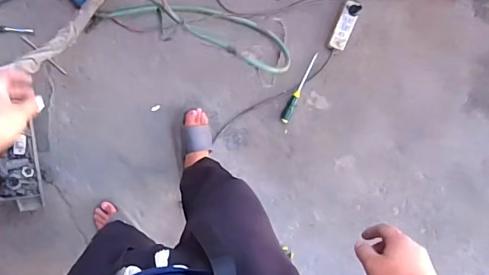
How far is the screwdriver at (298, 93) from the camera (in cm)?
142.9
